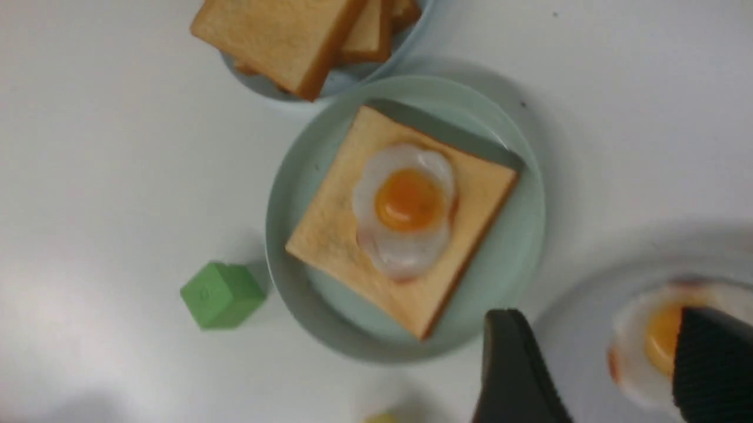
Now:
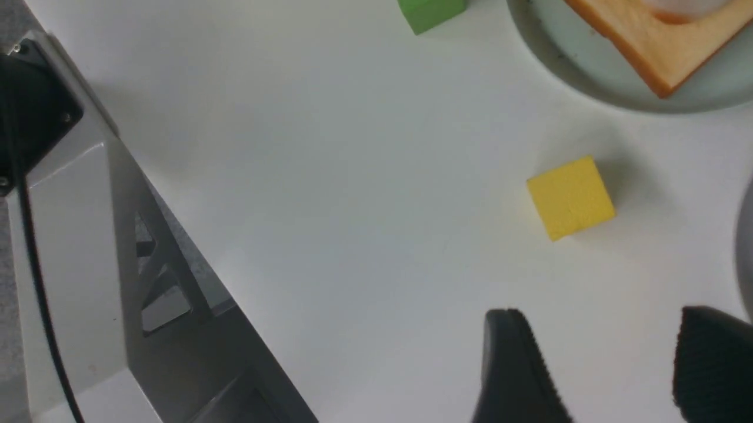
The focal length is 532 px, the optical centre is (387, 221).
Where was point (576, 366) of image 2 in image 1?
out of view
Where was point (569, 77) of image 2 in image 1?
[350, 341]
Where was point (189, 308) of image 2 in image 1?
out of view
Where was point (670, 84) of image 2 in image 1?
[418, 333]
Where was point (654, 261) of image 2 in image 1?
out of view
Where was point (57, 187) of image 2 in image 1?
out of view
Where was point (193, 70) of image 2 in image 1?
[82, 400]
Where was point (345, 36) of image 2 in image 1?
[185, 342]
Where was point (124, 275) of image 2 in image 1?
out of view
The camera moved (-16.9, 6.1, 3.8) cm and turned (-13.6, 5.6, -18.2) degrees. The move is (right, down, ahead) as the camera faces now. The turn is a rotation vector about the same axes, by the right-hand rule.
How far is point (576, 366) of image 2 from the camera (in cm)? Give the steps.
Match in image 1: out of view, so can't triangulate
Depth ~ 30.4 cm
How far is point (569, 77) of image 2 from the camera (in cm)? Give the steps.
Match in image 1: (350, 341)
Lens distortion: small
With the camera's turn undone = (350, 341) rotated by (13.6, -5.6, 18.2) degrees = (284, 190)
Parallax in x = 284 - 569 = -285 px
Pixels from centre = 284 - 387 = -103 px
Depth = (focal length * move right - pixels from centre * move ahead) / parallax = (532 * (-16.9) - (-103) * 3.8) / (-285) = (-8990.8 - (-391.4)) / (-285) = -8599.4 / (-285) = 30.2 cm
